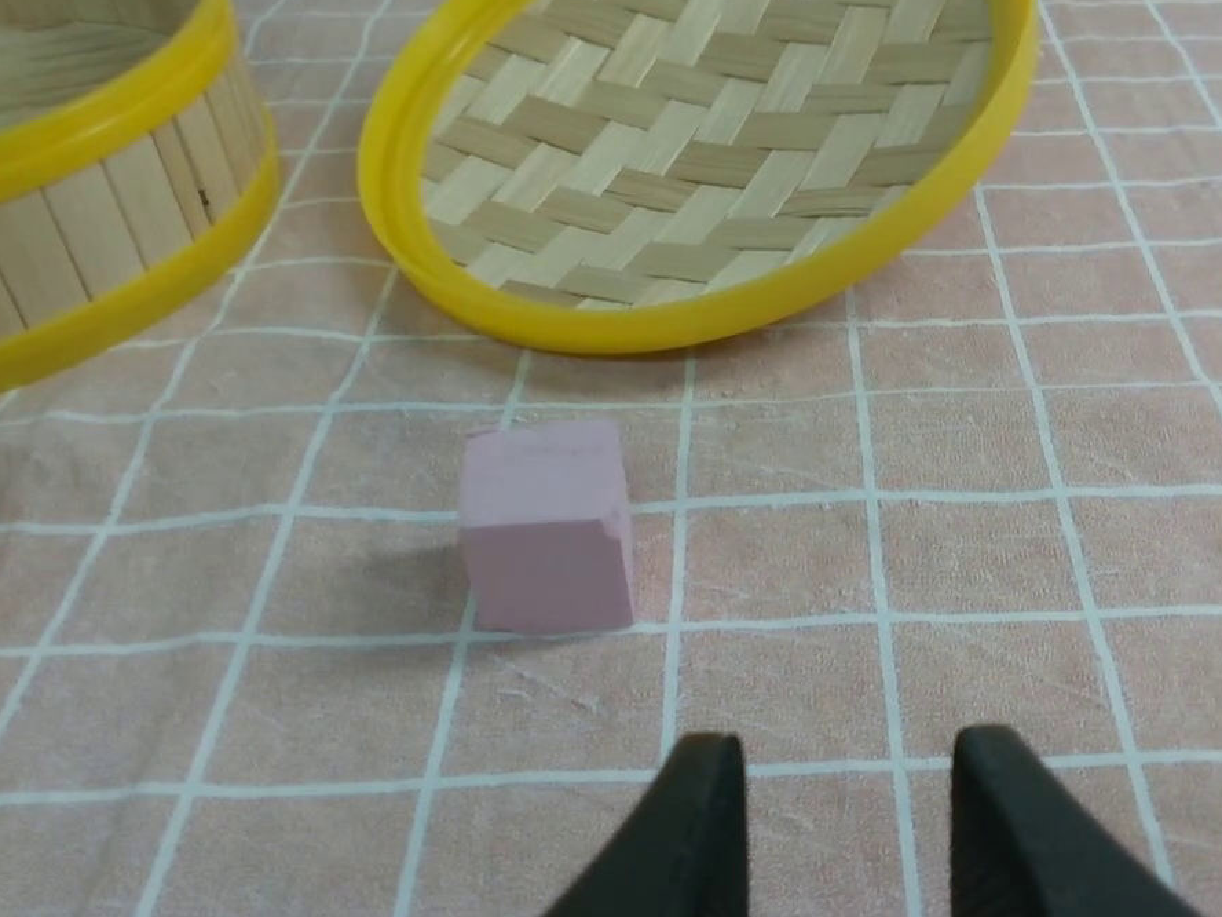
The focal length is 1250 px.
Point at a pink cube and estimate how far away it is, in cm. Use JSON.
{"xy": [544, 479], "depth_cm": 27.3}
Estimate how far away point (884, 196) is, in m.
0.370
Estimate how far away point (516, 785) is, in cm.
25.6
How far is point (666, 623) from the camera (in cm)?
28.7
